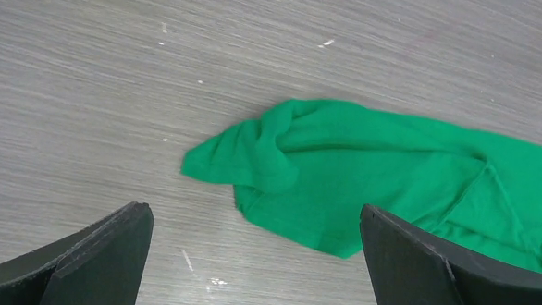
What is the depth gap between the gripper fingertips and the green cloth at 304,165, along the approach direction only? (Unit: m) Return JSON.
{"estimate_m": 0.18}

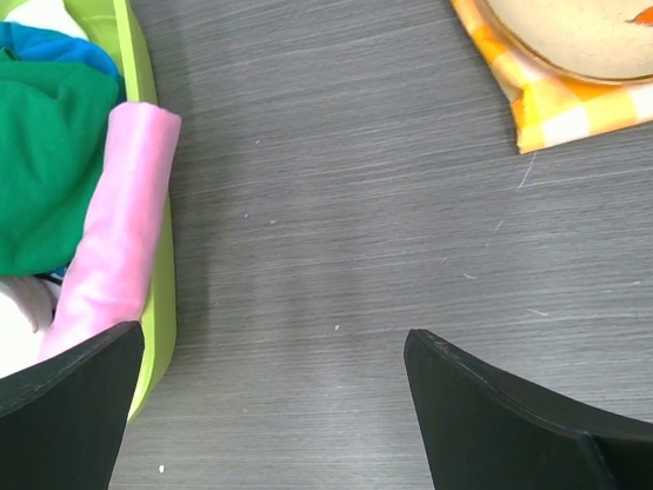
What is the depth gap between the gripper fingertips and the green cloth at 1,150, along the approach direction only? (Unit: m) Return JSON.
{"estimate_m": 0.14}

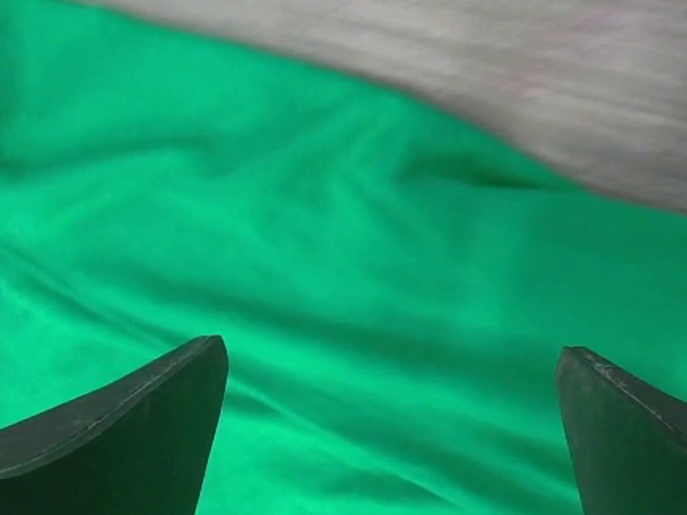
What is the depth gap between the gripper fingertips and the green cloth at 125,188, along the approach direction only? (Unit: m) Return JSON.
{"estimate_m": 0.12}

